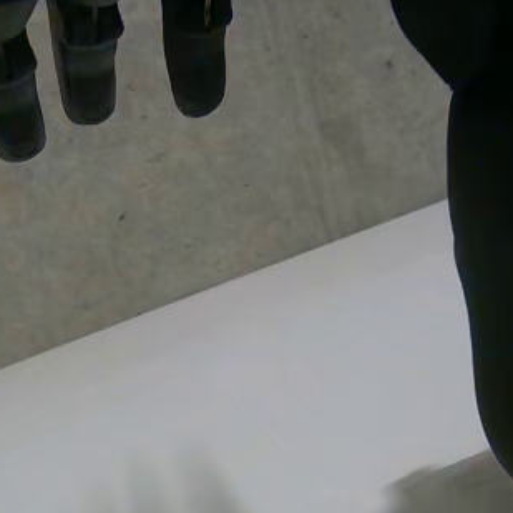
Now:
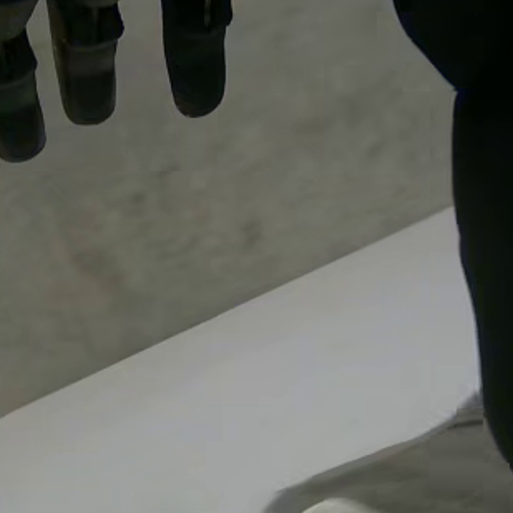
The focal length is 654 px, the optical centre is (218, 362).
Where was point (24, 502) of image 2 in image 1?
[290, 343]
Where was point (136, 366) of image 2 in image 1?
[372, 239]
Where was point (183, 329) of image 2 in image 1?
[416, 208]
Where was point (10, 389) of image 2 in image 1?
[246, 253]
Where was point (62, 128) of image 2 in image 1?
out of view
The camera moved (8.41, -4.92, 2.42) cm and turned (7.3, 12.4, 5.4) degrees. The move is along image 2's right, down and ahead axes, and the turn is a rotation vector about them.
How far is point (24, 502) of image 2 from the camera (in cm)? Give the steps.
Match in image 1: (290, 343)
Lens distortion: small
Without the rotation = (290, 343) rotated by (-7.3, -12.4, -5.4) degrees = (150, 427)
Disparity in x = 150 - 24 = 126 px
Pixels from centre = 150 - 218 = -68 px
Depth = (focal length * move right - pixels from centre * move ahead) / disparity = (654 * 8.41 - (-68) * 2.42) / 126 = (5500.14 - (-164.56)) / 126 = 5664.7 / 126 = 45.0 cm
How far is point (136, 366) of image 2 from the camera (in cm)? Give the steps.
Match in image 1: (372, 239)
Lens distortion: small
Without the rotation = (372, 239) rotated by (-7.3, -12.4, -5.4) degrees = (219, 319)
Disparity in x = 219 - 136 = 83 px
Pixels from centre = 219 - 218 = 1 px
Depth = (focal length * move right - pixels from centre * move ahead) / disparity = (654 * 8.41 - 1 * 2.42) / 83 = (5500.14 - 2.42) / 83 = 5497.72 / 83 = 66.2 cm
